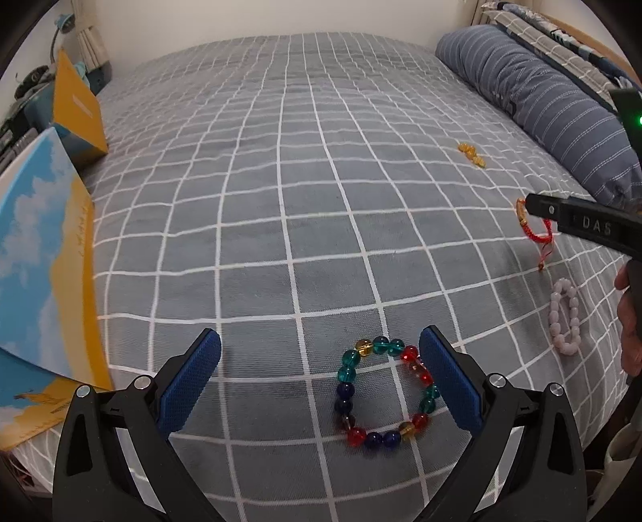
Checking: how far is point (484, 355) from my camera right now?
Approximately 12.8 cm

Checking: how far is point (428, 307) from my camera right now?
Approximately 14.6 cm

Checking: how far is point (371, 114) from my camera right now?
Approximately 31.1 cm

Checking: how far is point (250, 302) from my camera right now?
Approximately 14.5 cm

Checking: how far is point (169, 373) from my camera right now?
Approximately 7.0 cm

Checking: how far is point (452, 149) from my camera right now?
Approximately 26.5 cm

